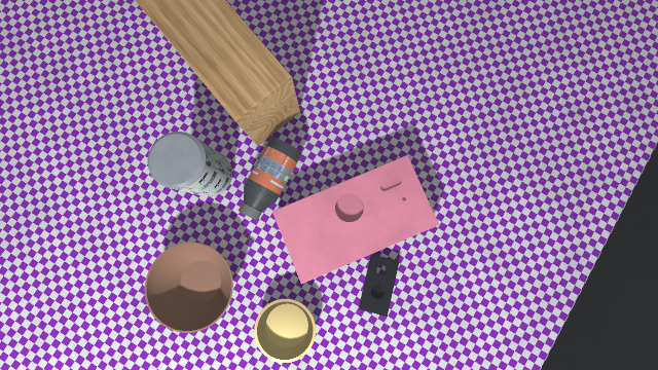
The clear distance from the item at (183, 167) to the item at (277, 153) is 1.0 inches.
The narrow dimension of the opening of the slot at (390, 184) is 0.4 inches.
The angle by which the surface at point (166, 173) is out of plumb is 90 degrees.
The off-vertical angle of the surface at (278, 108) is 0 degrees.
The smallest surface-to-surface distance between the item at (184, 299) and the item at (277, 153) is 2.3 inches.
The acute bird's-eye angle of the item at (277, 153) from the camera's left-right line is 62 degrees.
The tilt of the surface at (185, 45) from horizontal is 0 degrees.
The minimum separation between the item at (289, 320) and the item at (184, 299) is 1.6 inches.
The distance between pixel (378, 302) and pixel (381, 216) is 4.8 inches.
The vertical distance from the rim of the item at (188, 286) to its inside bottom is 1.7 inches.
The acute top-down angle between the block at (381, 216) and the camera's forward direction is 66 degrees.
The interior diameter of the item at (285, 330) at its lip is 2.9 inches.
